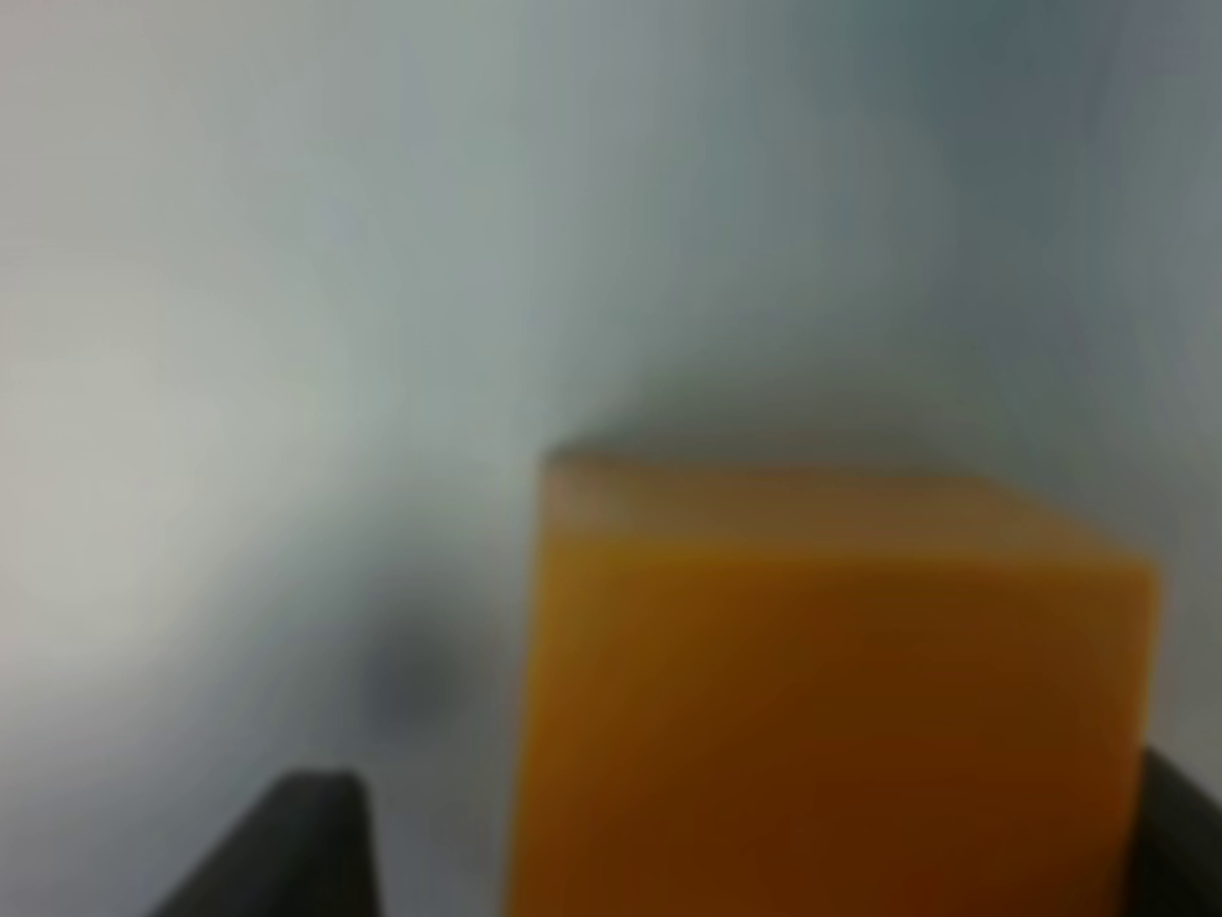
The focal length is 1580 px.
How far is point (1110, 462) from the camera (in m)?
0.131
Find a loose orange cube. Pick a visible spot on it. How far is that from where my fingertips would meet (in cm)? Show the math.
Where the fingertips would meet: at (698, 852), depth ≈ 12.0 cm
Loose orange cube: at (828, 725), depth ≈ 9.8 cm
Ahead = object depth − fingertip depth = 9.8 − 12.0 = -2.2 cm
Right of the fingertips ≈ 0.7 cm
Down from the fingertips ≈ -1.3 cm
Total distance = √(ahead² + right² + down²) = √((-2.2)² + 0.7² + (-1.3)²) = 2.6 cm
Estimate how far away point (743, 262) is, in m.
0.127
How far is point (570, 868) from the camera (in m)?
0.099
